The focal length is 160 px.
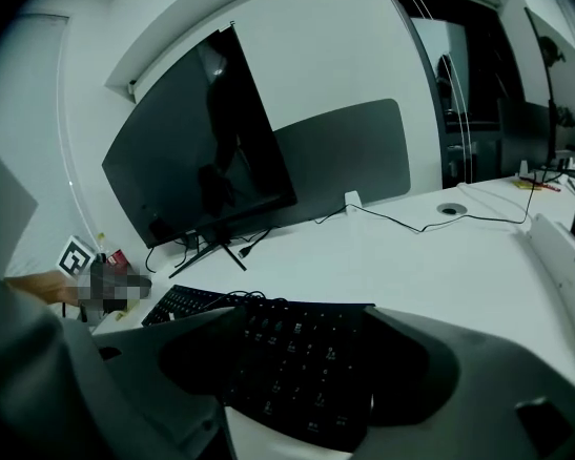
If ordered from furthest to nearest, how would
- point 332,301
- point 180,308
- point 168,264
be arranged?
point 168,264, point 180,308, point 332,301

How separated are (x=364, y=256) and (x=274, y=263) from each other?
0.177m

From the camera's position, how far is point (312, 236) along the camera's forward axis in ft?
1.210

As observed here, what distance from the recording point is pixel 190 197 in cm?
35.0

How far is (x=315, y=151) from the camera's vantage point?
35.3 centimetres

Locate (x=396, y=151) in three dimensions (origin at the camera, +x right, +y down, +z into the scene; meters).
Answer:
(0.253, -0.188, 0.306)

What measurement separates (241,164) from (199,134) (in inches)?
4.25

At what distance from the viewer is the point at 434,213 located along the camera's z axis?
256mm

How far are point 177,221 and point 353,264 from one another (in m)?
0.449

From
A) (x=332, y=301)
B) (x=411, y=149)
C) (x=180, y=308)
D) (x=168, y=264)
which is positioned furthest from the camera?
(x=168, y=264)

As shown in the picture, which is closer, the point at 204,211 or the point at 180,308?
the point at 180,308

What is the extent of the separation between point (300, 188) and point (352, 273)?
0.264 metres

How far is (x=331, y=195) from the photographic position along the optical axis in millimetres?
400

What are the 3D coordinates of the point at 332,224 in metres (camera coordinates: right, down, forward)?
(0.113, -0.015, 0.389)

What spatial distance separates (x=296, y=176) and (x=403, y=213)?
0.883 ft

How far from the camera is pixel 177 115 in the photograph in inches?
9.94

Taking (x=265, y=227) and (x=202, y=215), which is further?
(x=265, y=227)

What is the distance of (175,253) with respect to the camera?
26.54 inches

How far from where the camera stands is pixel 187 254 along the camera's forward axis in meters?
0.588

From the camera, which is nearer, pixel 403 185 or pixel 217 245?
pixel 403 185

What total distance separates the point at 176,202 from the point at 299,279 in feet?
1.176

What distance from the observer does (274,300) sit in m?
0.214

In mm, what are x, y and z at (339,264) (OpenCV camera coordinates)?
(85, 57, 252)
